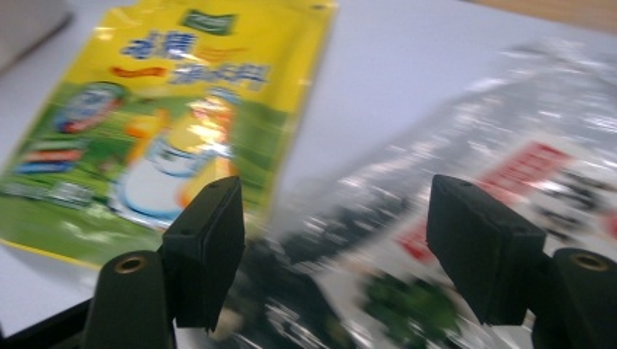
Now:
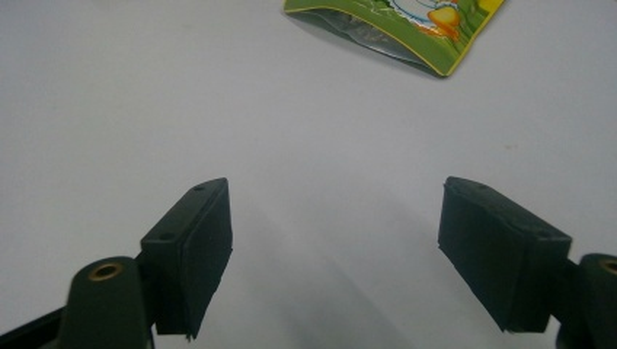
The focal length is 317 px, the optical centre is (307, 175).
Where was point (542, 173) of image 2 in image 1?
out of view
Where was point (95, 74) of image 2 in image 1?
out of view
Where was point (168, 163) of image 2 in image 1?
out of view
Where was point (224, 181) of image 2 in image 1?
on the gripper
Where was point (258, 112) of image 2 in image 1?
out of view
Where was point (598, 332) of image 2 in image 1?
on the gripper
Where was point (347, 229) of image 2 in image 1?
out of view
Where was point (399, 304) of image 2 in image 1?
out of view
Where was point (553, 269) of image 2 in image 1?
on the gripper
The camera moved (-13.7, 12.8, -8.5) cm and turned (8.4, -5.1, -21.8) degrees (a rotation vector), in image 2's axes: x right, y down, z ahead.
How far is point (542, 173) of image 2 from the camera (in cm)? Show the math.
Match in image 1: out of view, so can't triangulate
Estimated depth ≈ 17.2 cm
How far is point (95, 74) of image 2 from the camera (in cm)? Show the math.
Match in image 1: out of view, so can't triangulate
Estimated depth ≈ 21.2 cm
